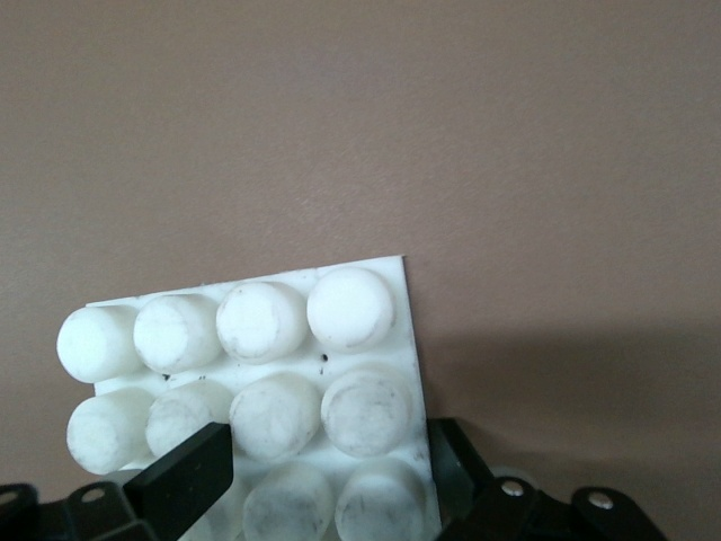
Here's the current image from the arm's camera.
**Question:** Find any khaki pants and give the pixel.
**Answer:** khaki pants not found

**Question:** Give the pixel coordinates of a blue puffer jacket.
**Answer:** blue puffer jacket not found

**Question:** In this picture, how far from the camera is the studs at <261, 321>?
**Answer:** 0.139 m

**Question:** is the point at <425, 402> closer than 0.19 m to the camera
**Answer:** yes

